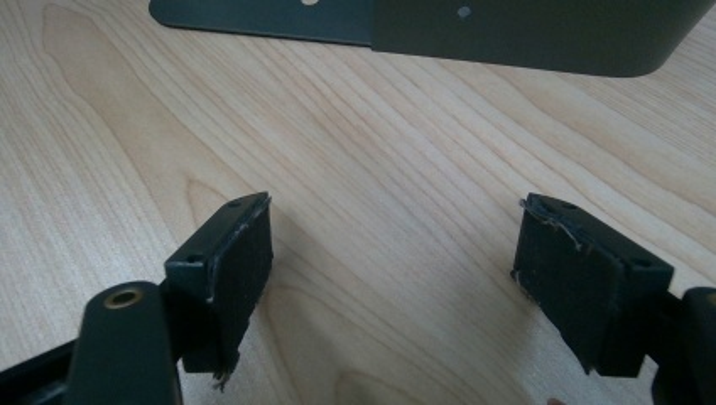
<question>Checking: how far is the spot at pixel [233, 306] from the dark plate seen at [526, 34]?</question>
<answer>5.3 inches</answer>
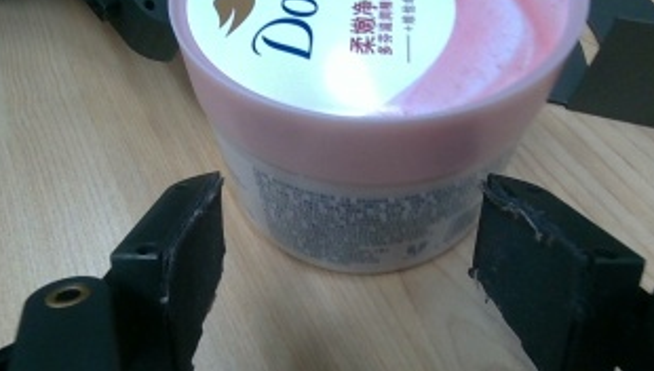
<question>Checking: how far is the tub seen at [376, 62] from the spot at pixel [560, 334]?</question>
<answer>2.3 inches</answer>
